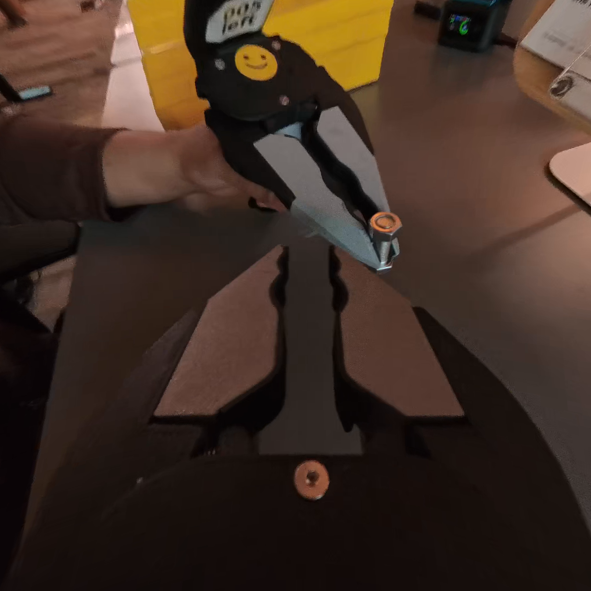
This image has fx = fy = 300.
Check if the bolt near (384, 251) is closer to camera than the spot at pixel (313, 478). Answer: No
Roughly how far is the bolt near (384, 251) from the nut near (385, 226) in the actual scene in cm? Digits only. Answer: 1.8
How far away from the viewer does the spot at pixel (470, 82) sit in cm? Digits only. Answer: 34.7
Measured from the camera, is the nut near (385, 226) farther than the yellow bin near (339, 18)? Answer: No
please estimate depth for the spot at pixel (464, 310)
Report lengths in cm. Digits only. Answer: 21.1
